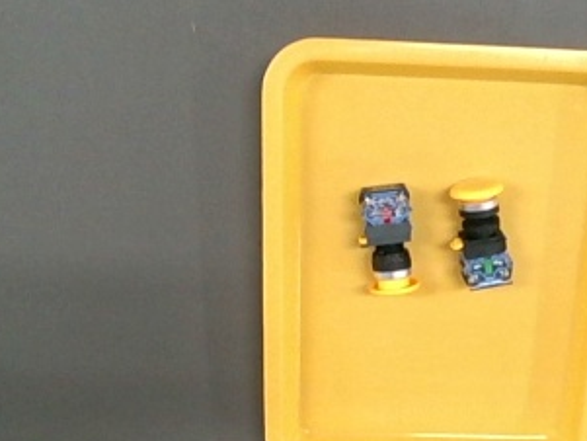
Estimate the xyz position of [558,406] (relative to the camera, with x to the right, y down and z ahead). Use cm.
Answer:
(21.9, 15.3, 59.3)

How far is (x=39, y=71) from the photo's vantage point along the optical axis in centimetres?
57.2

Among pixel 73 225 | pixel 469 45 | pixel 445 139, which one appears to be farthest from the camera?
pixel 73 225

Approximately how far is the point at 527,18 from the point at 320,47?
15.0cm

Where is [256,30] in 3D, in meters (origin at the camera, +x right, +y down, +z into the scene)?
(-0.024, -0.132, 0.555)

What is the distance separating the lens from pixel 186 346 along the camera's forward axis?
607 mm

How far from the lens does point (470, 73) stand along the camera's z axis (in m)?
0.535

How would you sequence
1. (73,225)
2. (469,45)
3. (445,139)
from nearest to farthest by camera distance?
(469,45)
(445,139)
(73,225)

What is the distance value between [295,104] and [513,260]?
0.666 ft

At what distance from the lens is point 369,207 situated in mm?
542

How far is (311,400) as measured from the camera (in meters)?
0.606

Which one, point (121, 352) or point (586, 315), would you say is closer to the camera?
point (586, 315)

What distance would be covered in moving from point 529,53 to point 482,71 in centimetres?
3.3

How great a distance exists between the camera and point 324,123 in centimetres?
55.9

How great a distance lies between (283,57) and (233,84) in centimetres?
5.6

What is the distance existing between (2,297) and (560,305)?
0.438 metres

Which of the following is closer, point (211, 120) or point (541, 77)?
point (541, 77)

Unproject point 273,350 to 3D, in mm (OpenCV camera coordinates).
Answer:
(-14, 100, 575)

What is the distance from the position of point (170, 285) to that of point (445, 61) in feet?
0.872

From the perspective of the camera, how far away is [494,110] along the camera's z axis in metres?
0.550

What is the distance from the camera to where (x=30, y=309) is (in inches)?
24.05

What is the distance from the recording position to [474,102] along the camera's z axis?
0.550 m

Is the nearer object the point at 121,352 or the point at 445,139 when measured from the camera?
the point at 445,139
